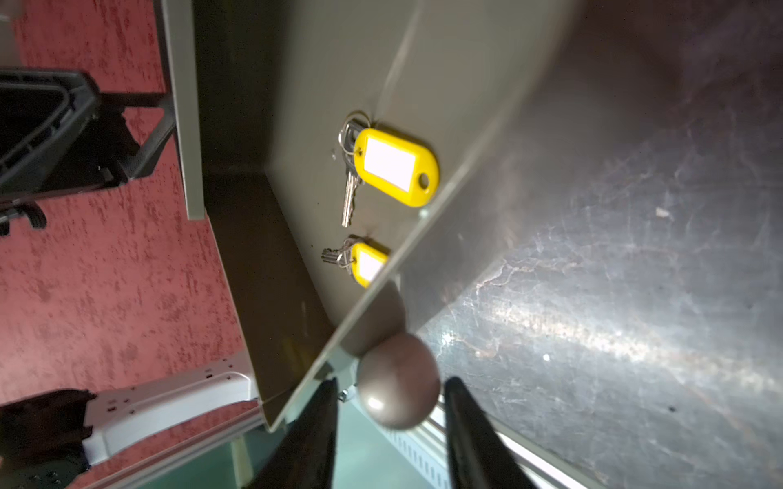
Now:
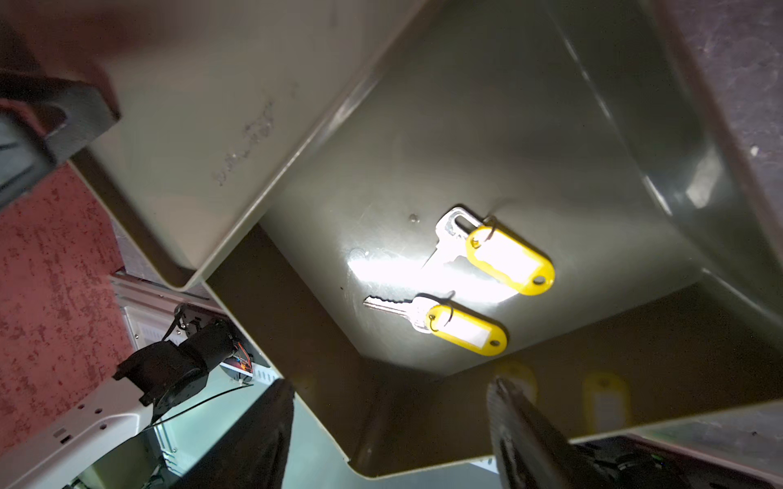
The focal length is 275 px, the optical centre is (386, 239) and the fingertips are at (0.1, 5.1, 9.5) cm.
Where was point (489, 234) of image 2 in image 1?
[370, 138]
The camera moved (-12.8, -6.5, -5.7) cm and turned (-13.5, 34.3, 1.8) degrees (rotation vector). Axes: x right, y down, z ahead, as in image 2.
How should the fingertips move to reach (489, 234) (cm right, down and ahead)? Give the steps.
Same point in image 1: (370, 138)
Lens distortion: small
With the camera's turn undone = (370, 138) rotated by (13.5, -34.3, -1.8) degrees = (147, 13)
Shift in x = 147 − 489 = -342 px
Pixels from centre = 147 − 386 = -239 px
Depth = (focal length × move right − pixels from centre × move ahead) ÷ shift = (275 × (-12.8) − (-239) × (-5.7)) ÷ (-342) = (-3520 − 1362.3) ÷ (-342) = -4882.3 ÷ (-342) = 14.3 cm
Right of the camera = (x − centre x) × depth ÷ focal length = (489 − 386) × 14.3 ÷ 275 = 5.4 cm
Down from the camera = (y − centre y) × depth ÷ focal length = (234 − 239) × 14.3 ÷ 275 = -0.3 cm
From the fingertips = (right, down, depth) − fingertips = (5.4, -0.3, 14.3) − (0.1, 5.1, 9.5) = (5.3, -5.4, 4.8) cm
Is that point where the fingertips would close? no
